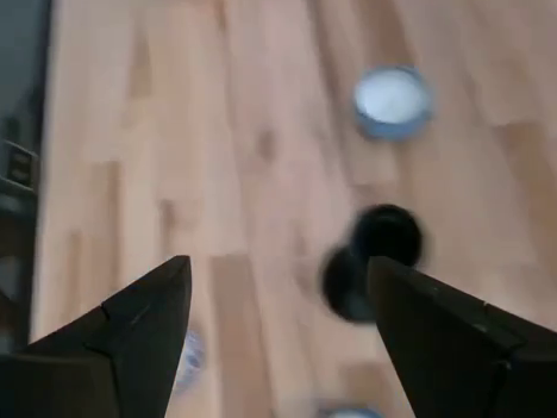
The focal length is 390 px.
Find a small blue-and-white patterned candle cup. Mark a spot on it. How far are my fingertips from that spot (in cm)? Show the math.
Where the fingertips would meet: pixel (288, 271), depth ≈ 10.9 cm
Small blue-and-white patterned candle cup: pixel (392, 91), depth ≈ 33.6 cm
Forward = object depth − fingertip depth = 33.6 − 10.9 = 22.7 cm
Right of the fingertips ≈ 11.3 cm
Down from the fingertips ≈ -11.8 cm
Straight-line distance = √(forward² + right² + down²) = √(22.7² + 11.3² + (-11.8)²) = 28.0 cm
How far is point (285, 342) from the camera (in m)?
0.325
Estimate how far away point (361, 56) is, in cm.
38.8
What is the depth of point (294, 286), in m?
0.337
